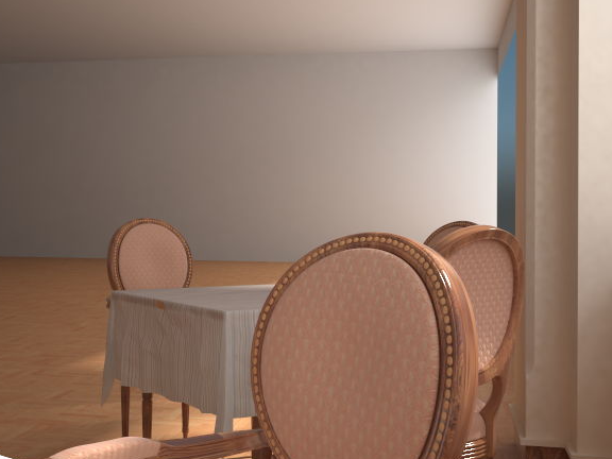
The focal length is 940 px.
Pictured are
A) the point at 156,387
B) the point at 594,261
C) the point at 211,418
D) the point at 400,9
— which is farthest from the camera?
the point at 400,9

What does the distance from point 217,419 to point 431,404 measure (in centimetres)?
150

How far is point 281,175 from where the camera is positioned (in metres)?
18.2

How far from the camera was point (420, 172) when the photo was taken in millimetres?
17812

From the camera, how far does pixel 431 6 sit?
46.0 feet

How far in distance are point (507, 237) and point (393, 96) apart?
1564cm

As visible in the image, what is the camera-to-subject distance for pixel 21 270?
14.7 metres

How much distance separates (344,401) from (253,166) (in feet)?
55.8

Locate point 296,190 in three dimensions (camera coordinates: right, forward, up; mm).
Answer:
(-180, 18140, 746)

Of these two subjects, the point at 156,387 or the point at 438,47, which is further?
the point at 438,47

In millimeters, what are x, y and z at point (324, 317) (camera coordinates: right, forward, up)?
(27, 1401, -129)

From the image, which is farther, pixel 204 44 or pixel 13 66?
pixel 13 66

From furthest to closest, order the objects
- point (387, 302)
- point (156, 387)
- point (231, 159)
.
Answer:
point (231, 159)
point (156, 387)
point (387, 302)

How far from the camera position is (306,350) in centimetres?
141

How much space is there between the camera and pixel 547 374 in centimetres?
345

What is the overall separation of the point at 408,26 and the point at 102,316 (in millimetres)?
8803

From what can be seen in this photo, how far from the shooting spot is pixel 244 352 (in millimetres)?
2699

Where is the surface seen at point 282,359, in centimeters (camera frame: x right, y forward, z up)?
(-4, 144, -20)

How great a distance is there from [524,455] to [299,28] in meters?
12.7

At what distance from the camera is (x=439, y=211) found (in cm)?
1777

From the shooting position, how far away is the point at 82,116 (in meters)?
18.8

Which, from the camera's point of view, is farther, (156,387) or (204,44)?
(204,44)

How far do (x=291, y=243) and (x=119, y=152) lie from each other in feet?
12.9
